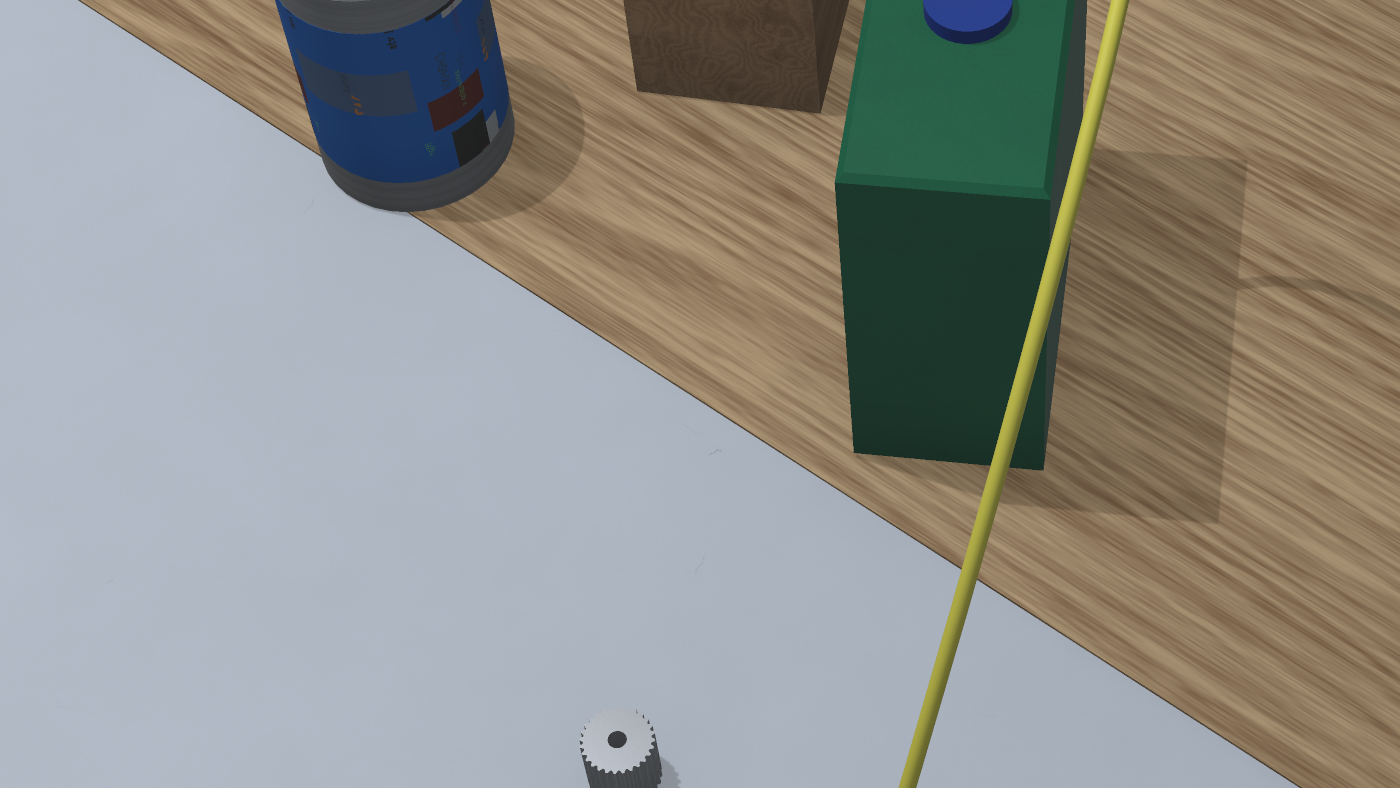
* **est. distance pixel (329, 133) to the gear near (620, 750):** 23 centimetres
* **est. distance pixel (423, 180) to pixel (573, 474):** 11 centimetres
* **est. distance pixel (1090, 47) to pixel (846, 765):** 26 centimetres
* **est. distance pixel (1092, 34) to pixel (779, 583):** 22 centimetres
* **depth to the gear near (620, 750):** 82 centimetres
